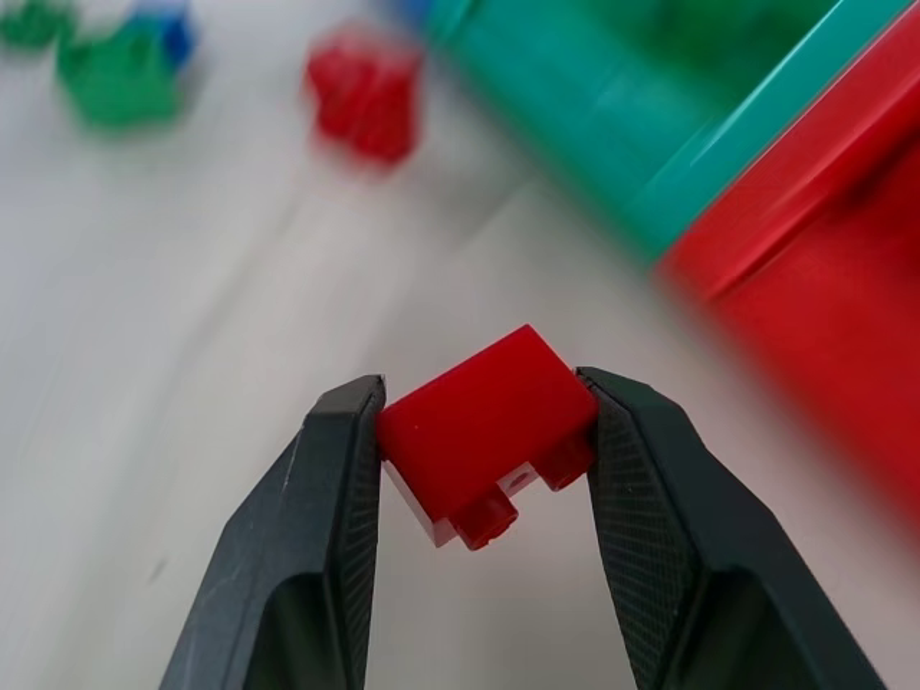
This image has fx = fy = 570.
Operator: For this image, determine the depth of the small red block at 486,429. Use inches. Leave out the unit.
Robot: 3.4
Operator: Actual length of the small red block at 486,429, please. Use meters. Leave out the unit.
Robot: 0.033
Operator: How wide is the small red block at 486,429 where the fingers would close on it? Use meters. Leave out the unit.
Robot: 0.022
